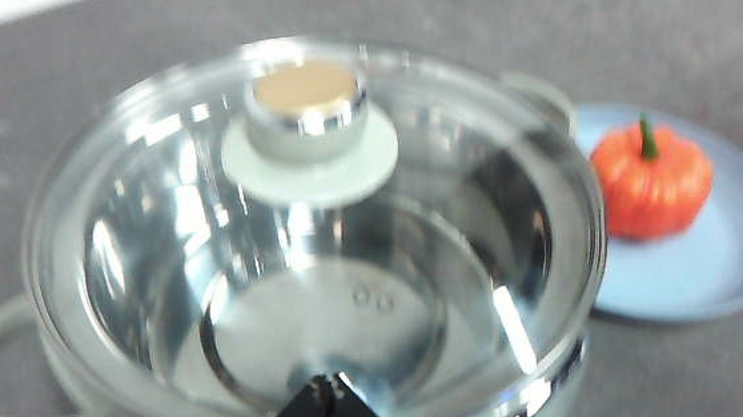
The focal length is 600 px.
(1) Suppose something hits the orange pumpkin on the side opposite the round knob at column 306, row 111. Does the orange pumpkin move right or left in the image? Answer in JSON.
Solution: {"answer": "left"}
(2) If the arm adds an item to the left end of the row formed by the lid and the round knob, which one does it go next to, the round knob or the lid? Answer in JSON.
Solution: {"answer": "the round knob"}
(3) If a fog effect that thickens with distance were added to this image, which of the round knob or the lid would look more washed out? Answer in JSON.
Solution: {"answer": "the lid"}
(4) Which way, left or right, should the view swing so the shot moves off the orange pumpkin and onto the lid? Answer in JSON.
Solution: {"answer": "left"}
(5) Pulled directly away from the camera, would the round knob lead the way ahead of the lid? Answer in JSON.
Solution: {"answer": "no"}
